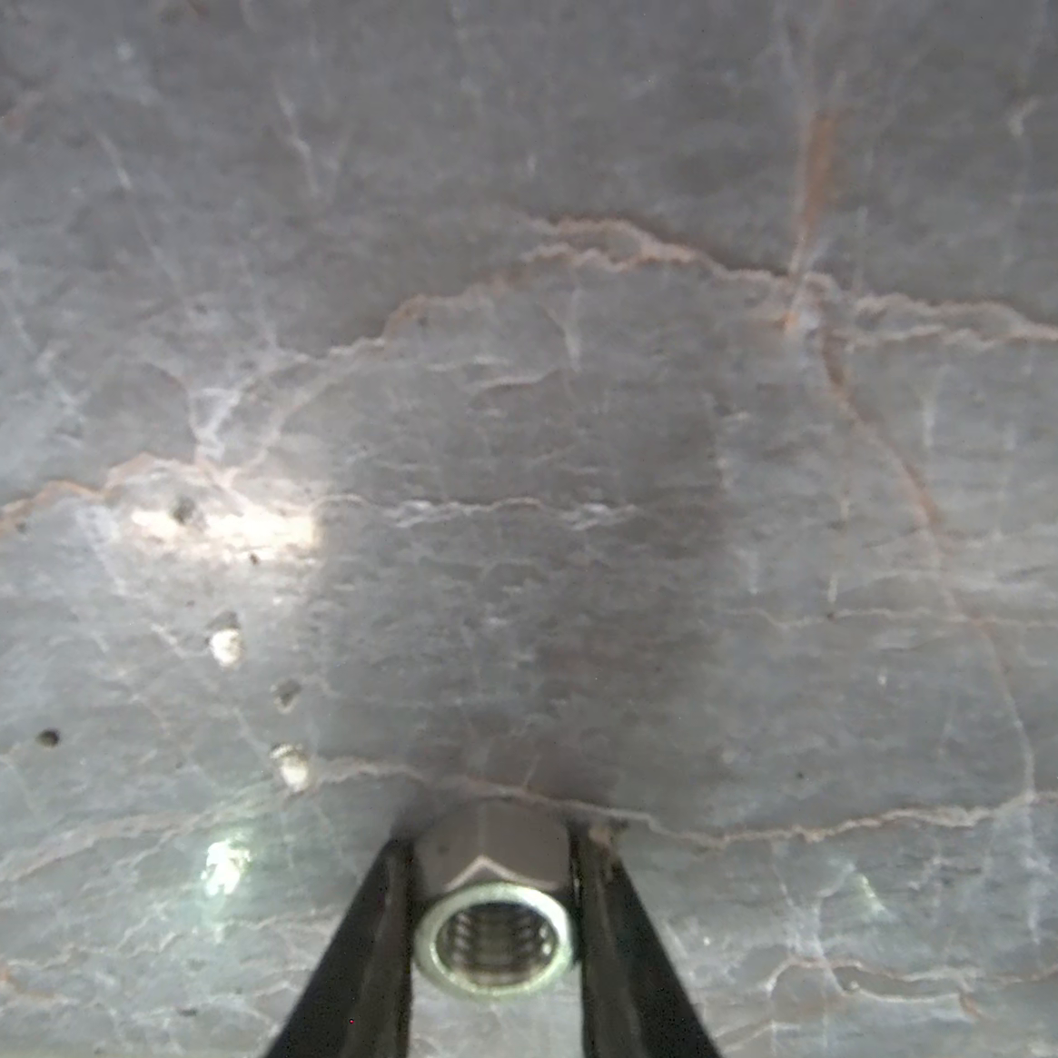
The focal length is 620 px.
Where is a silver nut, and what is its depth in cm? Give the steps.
Pixel: (492, 860)
Endpoints: (419, 900), (571, 900)
Size in pixels = 571 - 419 = 152 px
Actual size ~ 2.1 cm
Distance = focal length * actual size / size in pixels = 620 * 2.1 / 152 = 8.6 cm
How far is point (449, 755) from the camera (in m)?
0.089
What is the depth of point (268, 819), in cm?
9.3
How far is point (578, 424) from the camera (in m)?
0.072
